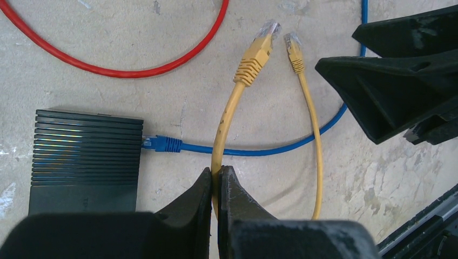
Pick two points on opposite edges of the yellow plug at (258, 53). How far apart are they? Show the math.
True size ≈ 1.3 cm
Edge pixels: (249, 47), (267, 60)
Size in pixels = sqrt((267 - 249)^2 + (60 - 47)^2) = 22 px
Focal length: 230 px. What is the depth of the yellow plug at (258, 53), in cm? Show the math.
Distance from the camera = focal length * true size / size in pixels = 230 * 1.3 / 22 = 13.6 cm
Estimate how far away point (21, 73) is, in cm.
16.2
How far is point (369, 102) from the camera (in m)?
0.178
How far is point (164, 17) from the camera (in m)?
0.199
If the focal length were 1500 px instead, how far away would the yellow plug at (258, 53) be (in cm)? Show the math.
Distance from the camera = focal length * true size / size in pixels = 1500 * 1.3 / 22 = 88.6 cm
